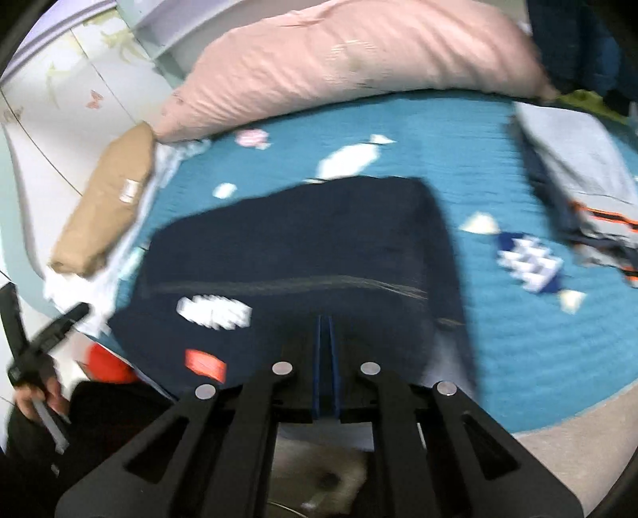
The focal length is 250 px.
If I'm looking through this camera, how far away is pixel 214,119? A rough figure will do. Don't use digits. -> Forty-eight centimetres.
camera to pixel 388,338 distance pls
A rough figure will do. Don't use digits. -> Nineteen centimetres.
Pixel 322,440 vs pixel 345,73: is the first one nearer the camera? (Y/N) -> Y.
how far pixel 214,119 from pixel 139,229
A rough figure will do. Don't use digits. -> Thirty-three centimetres.
